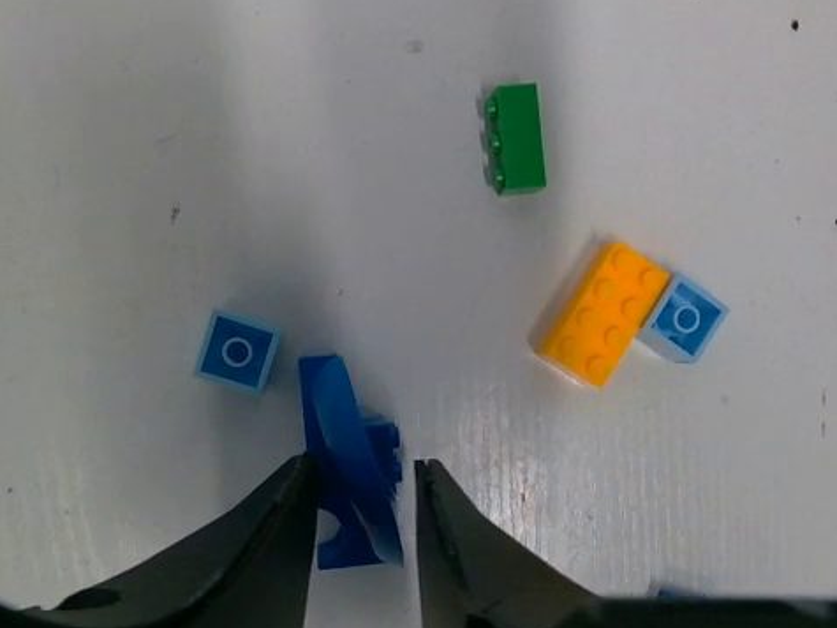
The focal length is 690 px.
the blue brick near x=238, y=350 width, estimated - 0.016 m.
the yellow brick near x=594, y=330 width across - 0.017 m.
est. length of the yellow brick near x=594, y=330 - 0.032 m.
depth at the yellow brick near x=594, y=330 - 0.163 m.
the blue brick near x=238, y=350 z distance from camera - 0.156 m.
